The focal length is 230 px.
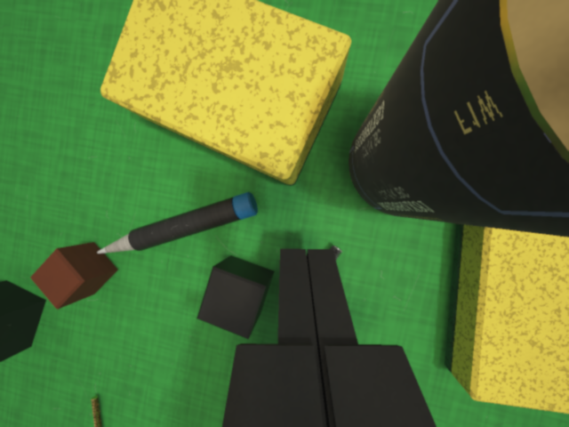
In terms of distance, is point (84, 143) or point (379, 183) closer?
point (379, 183)

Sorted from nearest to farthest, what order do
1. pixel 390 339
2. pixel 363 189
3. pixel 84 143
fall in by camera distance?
pixel 363 189 < pixel 390 339 < pixel 84 143

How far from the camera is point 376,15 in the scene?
0.138 metres

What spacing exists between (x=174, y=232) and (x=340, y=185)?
10.8cm

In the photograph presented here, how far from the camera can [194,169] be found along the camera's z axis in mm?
155

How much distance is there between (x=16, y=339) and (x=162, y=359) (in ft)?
0.341

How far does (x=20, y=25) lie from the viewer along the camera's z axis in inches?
6.60

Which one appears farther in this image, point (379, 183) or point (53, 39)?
point (53, 39)

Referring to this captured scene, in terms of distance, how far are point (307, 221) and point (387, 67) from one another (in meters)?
0.105

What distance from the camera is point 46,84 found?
167mm

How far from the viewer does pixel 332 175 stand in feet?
0.474

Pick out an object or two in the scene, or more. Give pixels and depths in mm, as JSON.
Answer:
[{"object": "block", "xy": [235, 295], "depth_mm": 122}, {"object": "cube", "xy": [73, 274], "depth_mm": 138}, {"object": "marker", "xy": [187, 224], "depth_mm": 141}, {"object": "sponge", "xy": [230, 77], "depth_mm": 110}, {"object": "can", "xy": [475, 120], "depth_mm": 35}, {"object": "bolt", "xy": [96, 411], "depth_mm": 165}]

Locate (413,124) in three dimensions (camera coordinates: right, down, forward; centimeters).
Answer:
(2.9, -2.0, 5.2)

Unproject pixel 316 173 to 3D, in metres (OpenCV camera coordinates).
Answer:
(0.020, -0.025, 0.146)

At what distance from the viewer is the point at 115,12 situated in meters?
0.159

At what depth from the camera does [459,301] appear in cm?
12.9

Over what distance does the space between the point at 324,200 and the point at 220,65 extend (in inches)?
3.60

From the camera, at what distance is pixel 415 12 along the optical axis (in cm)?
13.6
